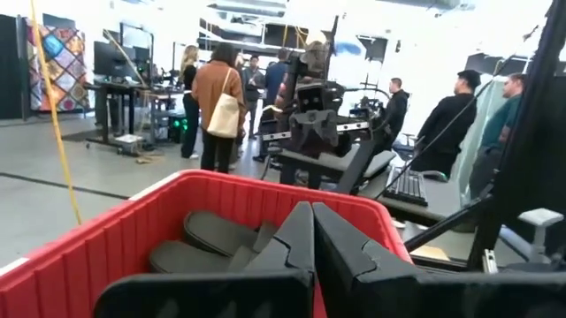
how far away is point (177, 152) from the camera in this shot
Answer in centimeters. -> About 441.5 cm
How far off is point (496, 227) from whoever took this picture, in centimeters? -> About 66.9 cm
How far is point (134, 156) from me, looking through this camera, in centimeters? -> About 398.0 cm
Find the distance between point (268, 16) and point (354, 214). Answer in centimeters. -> About 530.2 cm
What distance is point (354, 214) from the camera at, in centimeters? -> About 57.0 cm
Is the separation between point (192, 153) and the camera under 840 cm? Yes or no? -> Yes
